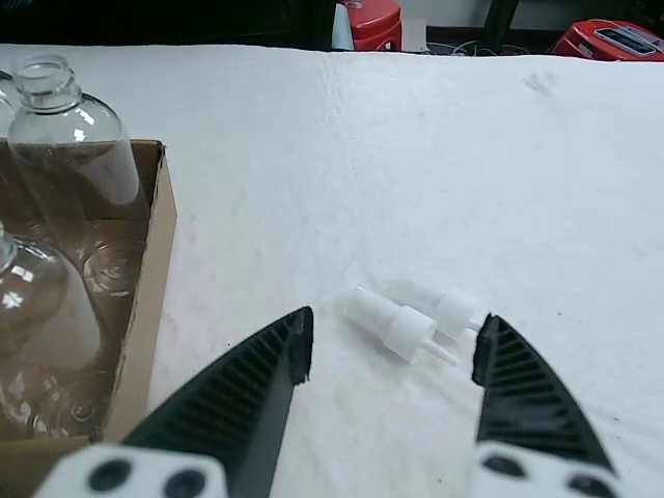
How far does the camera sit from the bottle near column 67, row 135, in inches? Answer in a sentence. The bottle near column 67, row 135 lies at roughly 7 in from the camera.
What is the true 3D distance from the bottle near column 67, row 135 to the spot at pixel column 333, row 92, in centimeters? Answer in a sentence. The actual distance between the bottle near column 67, row 135 and the spot at pixel column 333, row 92 is close to 23 cm.
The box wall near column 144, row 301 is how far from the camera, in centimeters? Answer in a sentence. Looking through the camera, the box wall near column 144, row 301 is about 19 cm away.
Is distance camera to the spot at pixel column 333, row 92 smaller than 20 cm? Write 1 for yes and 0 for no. 0
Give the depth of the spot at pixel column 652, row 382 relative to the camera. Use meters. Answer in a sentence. The estimated depth of the spot at pixel column 652, row 382 from the camera is 0.22 m.
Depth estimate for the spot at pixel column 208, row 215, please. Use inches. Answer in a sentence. The camera is separated from the spot at pixel column 208, row 215 by 11 in.
